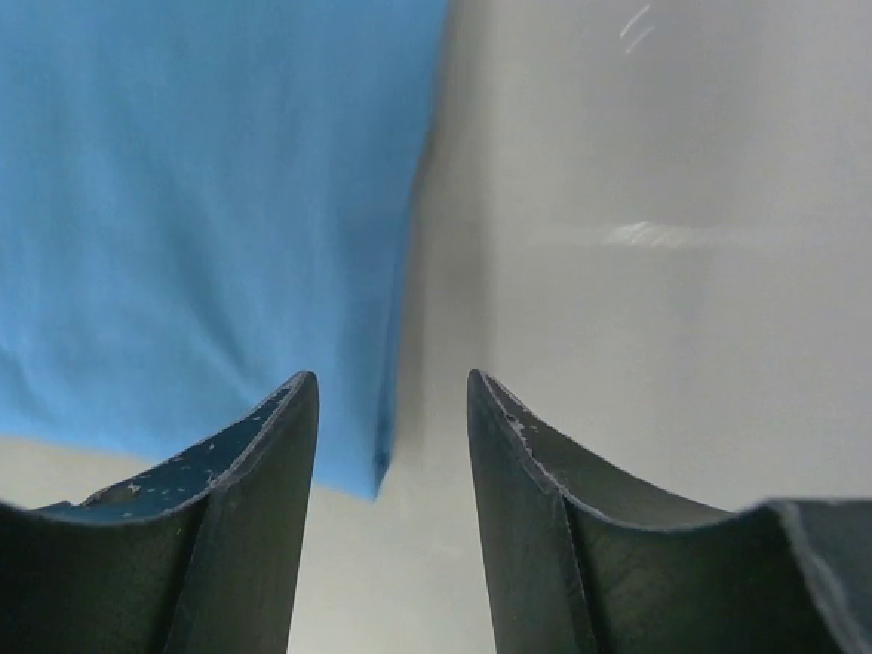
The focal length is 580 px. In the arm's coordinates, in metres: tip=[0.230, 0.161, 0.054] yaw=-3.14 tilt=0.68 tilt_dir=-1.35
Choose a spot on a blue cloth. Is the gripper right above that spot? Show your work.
Blue cloth: at (180, 126)
Spot straight below the gripper: (416, 337)
Offset right in the picture ≈ -0.072 m
Offset up in the picture ≈ 0.065 m
Picture right, in the arm's axes = (cos(yaw), sin(yaw)) = (cos(-3.14), sin(-3.14)) = (-1.000, -0.002)
Picture up, in the arm's axes = (-sin(yaw), cos(yaw)) = (0.002, -1.000)
Move = offset right × picture right + offset up × picture up = -0.072 × (-1.000, -0.002) + 0.065 × (0.002, -1.000) = (0.072, -0.065) m
Target = tip + move = (0.230, 0.161) + (0.072, -0.065) = (0.302, 0.096) m
Length of the move = √(0.072² + (-0.065)²) = 0.097 m
Lined up (within 0.02 m)? 0.097 ≥ 0.02, so no
